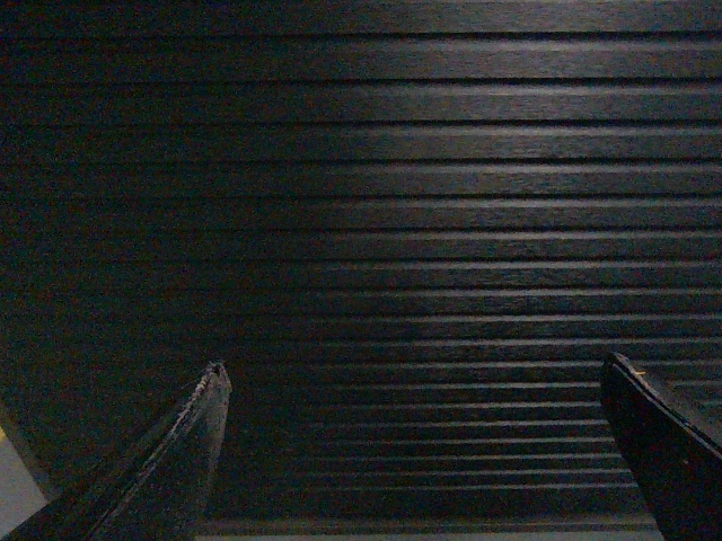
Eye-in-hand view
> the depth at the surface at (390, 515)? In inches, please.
17.8 in
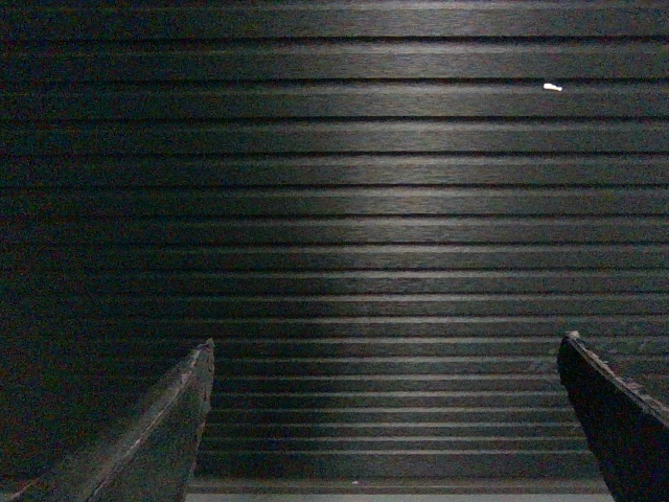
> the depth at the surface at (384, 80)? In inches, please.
10.1 in
